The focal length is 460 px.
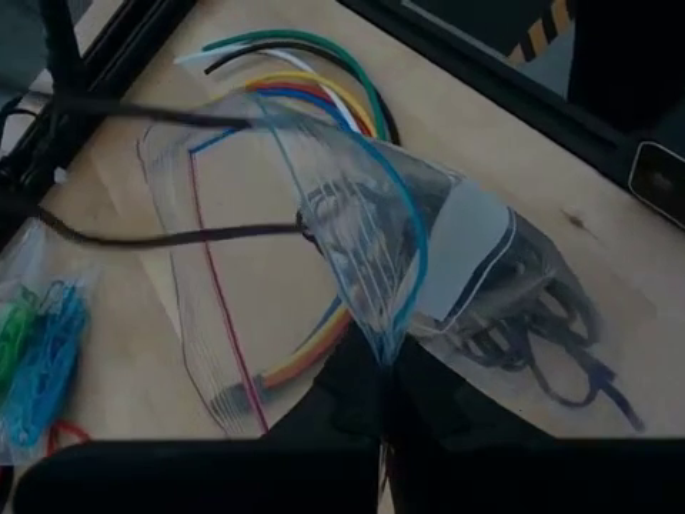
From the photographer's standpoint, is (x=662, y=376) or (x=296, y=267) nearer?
(x=662, y=376)

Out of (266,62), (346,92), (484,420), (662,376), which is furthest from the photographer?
(266,62)

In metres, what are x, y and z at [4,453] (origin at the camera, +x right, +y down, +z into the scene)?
(-0.252, 0.147, 0.339)

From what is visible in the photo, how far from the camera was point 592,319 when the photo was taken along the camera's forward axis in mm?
203

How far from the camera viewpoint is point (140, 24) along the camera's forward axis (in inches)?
17.14

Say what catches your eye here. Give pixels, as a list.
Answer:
- clear zip bag (453, 244)

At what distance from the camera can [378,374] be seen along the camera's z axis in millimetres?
79

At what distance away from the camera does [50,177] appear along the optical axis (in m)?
0.47

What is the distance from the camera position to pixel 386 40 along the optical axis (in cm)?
30.8

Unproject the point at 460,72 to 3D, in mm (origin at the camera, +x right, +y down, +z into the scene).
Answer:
(69, -109, 273)

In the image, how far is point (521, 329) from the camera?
0.21 m

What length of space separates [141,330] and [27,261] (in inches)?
6.22

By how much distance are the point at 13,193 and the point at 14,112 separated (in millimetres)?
100

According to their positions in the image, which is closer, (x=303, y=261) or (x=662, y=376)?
(x=662, y=376)

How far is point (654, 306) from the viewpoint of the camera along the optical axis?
0.636ft

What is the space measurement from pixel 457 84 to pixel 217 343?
0.722 feet

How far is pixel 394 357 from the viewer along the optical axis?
0.284ft
